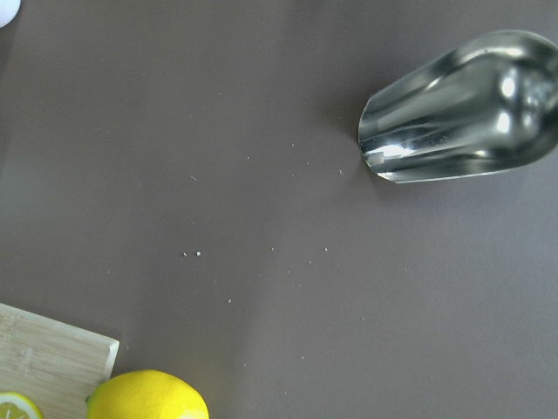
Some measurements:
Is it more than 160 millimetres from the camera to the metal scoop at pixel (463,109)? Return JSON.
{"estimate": true}
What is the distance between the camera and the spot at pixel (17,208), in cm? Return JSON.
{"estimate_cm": 33}
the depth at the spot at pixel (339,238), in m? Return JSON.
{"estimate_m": 0.33}
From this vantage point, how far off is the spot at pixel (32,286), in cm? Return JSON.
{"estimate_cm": 33}
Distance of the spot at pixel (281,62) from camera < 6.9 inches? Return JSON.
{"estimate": false}
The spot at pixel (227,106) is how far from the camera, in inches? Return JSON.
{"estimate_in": 13}
